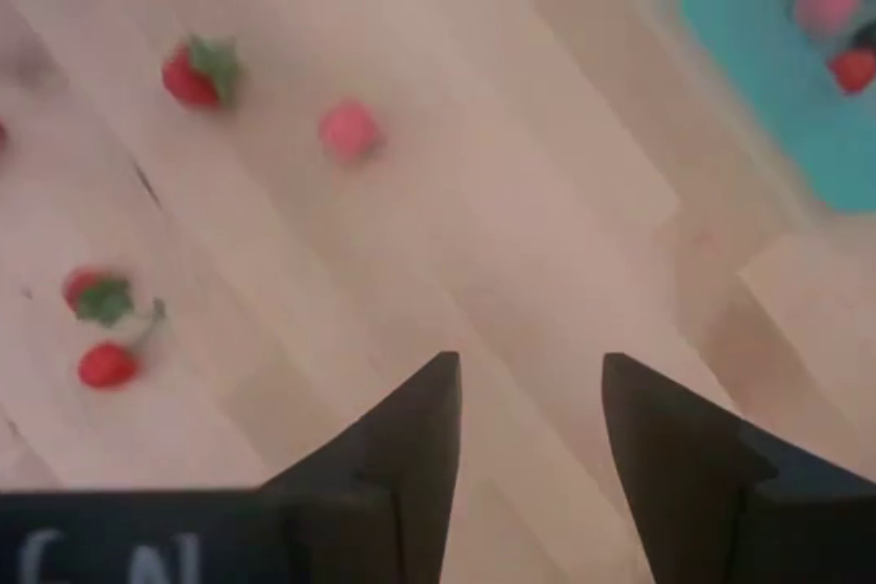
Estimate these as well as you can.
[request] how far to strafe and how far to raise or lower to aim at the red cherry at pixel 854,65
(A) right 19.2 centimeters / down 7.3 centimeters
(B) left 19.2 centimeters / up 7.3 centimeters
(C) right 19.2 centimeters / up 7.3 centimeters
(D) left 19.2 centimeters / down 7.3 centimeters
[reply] (C) right 19.2 centimeters / up 7.3 centimeters
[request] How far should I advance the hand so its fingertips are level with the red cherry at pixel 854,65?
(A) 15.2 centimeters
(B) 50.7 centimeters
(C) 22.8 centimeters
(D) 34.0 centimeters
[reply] (C) 22.8 centimeters
